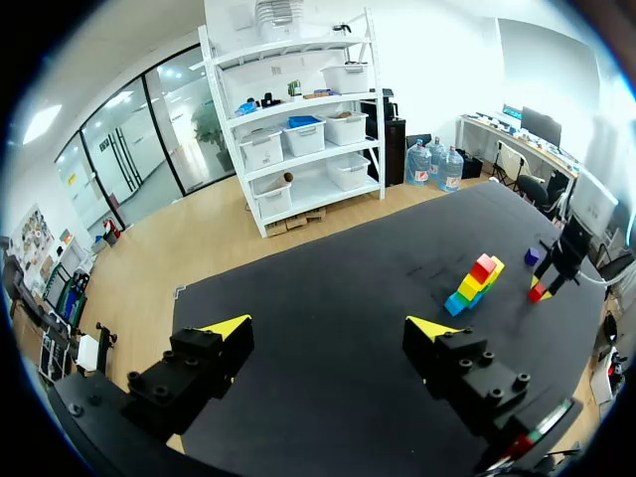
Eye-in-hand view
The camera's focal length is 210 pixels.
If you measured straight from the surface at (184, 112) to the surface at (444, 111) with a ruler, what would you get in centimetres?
330
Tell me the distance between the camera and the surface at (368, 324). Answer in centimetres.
33
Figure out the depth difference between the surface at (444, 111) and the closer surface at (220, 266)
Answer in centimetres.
41
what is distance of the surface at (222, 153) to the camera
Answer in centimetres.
251
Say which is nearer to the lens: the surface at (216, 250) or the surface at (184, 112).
surface at (216, 250)
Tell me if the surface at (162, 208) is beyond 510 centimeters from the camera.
nope
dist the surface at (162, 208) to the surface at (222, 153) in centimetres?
128
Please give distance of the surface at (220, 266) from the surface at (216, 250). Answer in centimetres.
22
